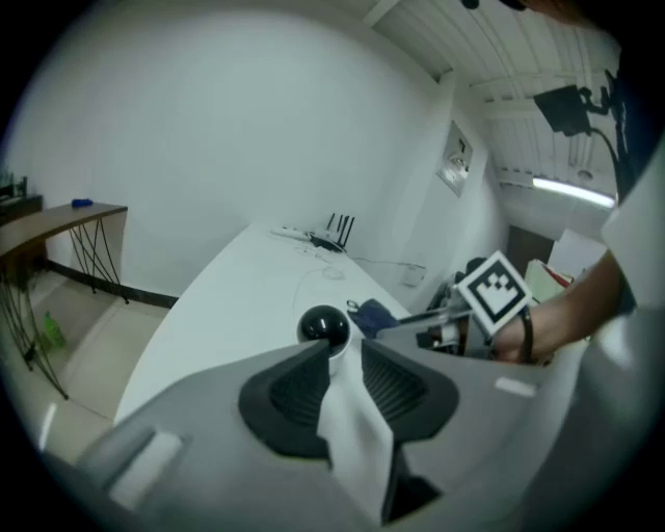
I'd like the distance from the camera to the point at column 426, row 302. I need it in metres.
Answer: 1.641 m or so.
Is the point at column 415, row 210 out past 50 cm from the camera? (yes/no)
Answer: Yes.
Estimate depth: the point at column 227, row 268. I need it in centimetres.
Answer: It's roughly 36.8 cm from the lens.
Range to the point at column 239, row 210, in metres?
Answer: The depth is 0.833 m.
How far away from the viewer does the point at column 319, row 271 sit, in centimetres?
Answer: About 56.0 cm from the camera.
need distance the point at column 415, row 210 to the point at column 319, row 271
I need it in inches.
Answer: It's about 37.8 in.
